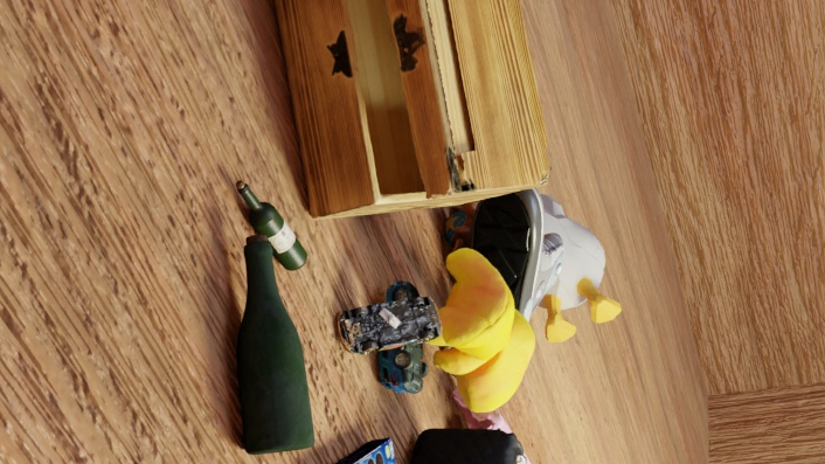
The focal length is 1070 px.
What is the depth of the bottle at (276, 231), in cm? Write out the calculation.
Edge pixels: (237, 182), (301, 267)
Real span: about 9.1 cm
Span in pixels = sqrt((301 - 237)^2 + (267 - 182)^2) = 106 px
Depth = focal length * real span / span in pixels = 1070 * 9.1 / 106 = 91.9 cm
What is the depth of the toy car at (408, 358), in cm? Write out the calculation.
Edge pixels: (396, 281), (404, 393)
Real span: about 11.8 cm
Span in pixels = sqrt((404 - 396)^2 + (393 - 281)^2) = 112 px
Depth = focal length * real span / span in pixels = 1070 * 11.8 / 112 = 112.7 cm
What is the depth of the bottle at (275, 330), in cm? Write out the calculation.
Edge pixels: (261, 236), (279, 453)
Real span: about 17.3 cm
Span in pixels = sqrt((279 - 261)^2 + (453 - 236)^2) = 218 px
Depth = focal length * real span / span in pixels = 1070 * 17.3 / 218 = 84.9 cm
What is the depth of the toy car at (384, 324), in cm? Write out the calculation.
Edge pixels: (341, 335), (439, 315)
Real span: about 10.0 cm
Span in pixels = sqrt((439 - 341)^2 + (335 - 315)^2) = 100 px
Depth = focal length * real span / span in pixels = 1070 * 10.0 / 100 = 107.0 cm
